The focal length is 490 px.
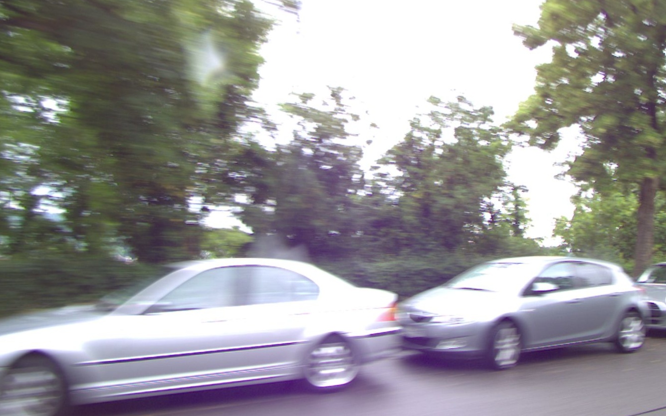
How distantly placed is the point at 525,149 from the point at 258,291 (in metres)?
14.4

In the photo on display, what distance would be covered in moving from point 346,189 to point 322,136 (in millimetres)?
1502

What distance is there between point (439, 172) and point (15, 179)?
11407 millimetres

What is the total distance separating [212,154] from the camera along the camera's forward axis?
38.7 ft

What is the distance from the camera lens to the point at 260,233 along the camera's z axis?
11514mm

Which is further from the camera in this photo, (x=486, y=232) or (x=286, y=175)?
(x=486, y=232)

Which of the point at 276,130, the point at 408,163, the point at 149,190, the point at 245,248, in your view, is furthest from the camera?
the point at 408,163

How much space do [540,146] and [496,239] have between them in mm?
3654

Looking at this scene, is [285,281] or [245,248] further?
[245,248]

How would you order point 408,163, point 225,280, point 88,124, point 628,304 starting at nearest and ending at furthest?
point 225,280 → point 628,304 → point 88,124 → point 408,163

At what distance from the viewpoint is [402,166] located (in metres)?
17.3

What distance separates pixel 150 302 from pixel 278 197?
7961 millimetres

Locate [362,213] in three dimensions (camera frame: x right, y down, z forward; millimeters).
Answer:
(908, 175, 15104)

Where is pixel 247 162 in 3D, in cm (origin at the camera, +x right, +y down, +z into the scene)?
(-205, -104, 1211)

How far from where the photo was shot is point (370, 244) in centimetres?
1456

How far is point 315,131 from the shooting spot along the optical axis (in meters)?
12.7

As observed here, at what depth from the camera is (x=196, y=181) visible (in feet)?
34.9

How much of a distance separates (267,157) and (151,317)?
8.00m

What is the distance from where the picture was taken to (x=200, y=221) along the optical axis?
39.3 feet

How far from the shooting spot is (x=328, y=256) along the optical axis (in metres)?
13.3

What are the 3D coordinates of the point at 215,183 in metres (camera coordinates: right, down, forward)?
(-2.71, -0.54, 11.67)

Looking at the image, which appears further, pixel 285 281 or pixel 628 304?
pixel 628 304

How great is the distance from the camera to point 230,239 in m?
15.3
